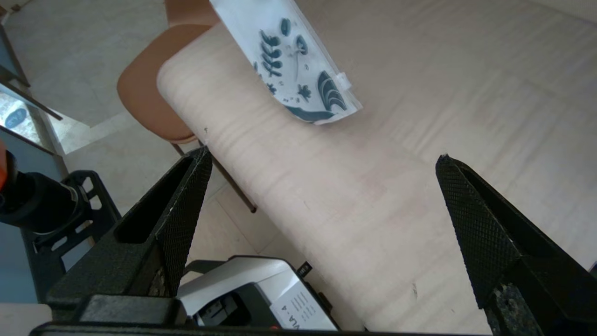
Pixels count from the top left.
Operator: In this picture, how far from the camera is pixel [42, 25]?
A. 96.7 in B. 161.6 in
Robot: A
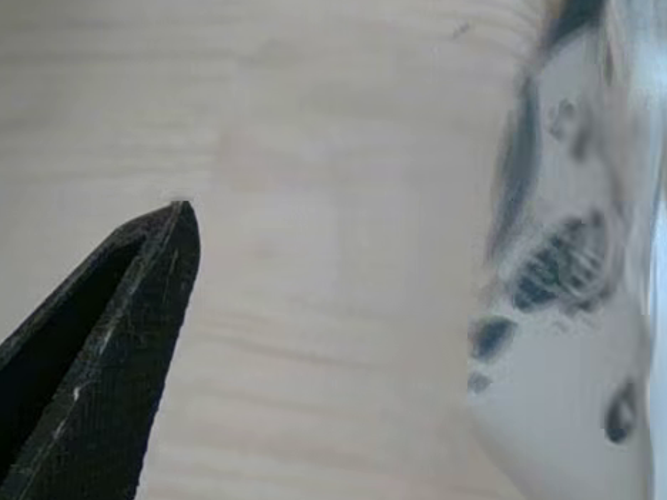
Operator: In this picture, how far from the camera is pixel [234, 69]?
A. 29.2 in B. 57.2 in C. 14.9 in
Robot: C
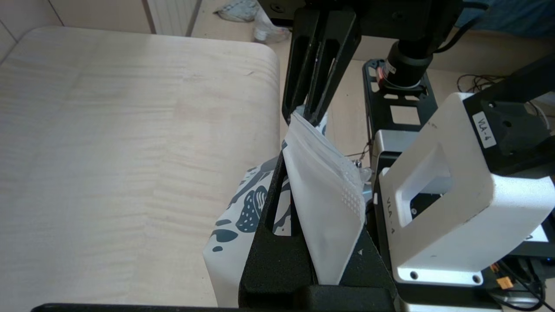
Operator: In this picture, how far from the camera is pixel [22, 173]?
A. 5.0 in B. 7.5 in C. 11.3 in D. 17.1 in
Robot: C
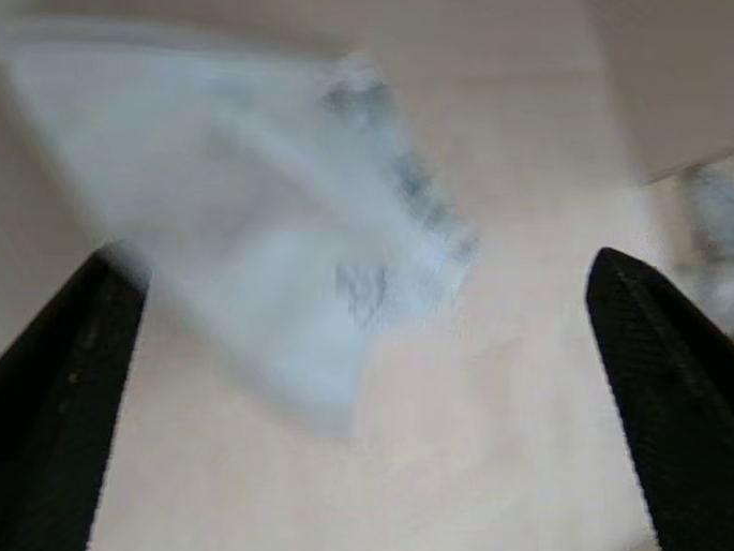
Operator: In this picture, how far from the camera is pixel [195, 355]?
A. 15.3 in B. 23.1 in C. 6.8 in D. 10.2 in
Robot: D
